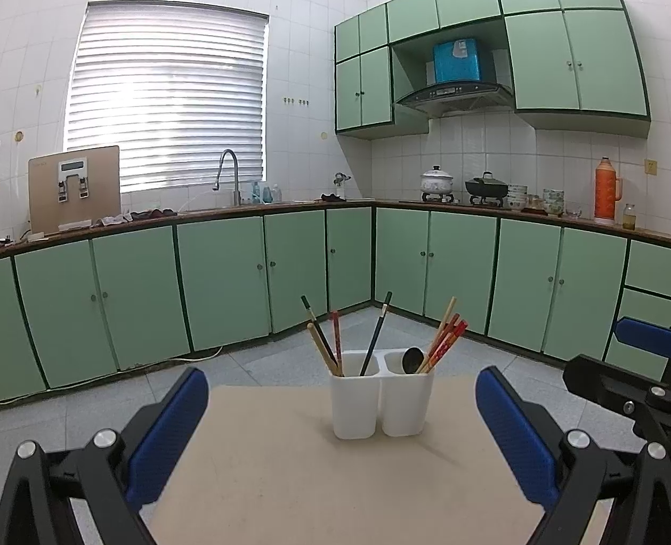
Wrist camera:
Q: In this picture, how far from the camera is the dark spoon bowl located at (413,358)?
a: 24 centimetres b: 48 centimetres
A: b: 48 centimetres
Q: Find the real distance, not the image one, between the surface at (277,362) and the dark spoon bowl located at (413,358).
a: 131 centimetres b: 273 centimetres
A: a: 131 centimetres
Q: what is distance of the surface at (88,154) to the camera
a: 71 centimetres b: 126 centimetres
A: b: 126 centimetres
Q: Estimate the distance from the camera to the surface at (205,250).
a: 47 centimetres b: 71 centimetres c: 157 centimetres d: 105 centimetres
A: c: 157 centimetres
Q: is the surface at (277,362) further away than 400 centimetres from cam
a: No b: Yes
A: a: No
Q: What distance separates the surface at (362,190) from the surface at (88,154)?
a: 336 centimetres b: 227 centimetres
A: b: 227 centimetres
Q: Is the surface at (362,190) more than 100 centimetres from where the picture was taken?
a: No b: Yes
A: b: Yes
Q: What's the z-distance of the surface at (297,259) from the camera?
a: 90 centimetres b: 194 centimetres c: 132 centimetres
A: b: 194 centimetres
